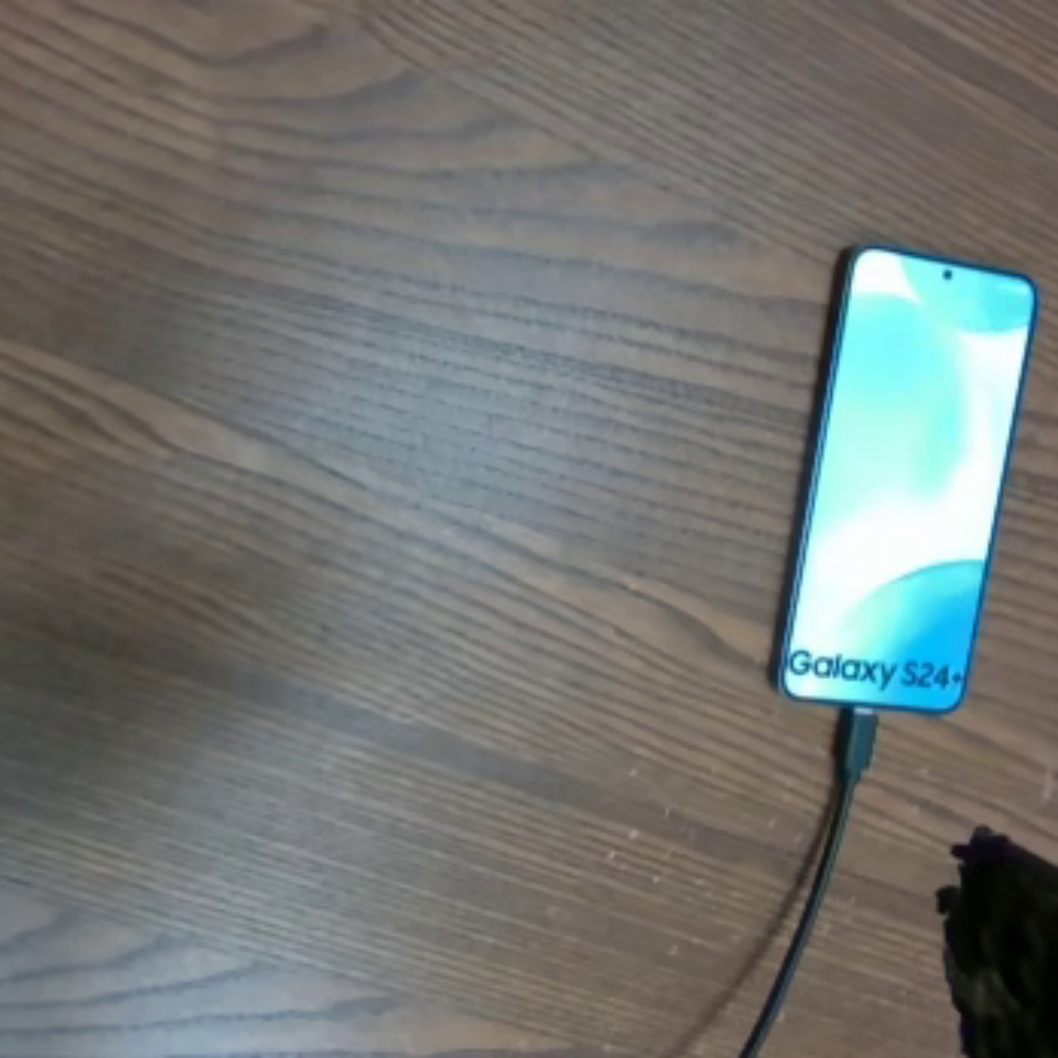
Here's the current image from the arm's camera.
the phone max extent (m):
0.156
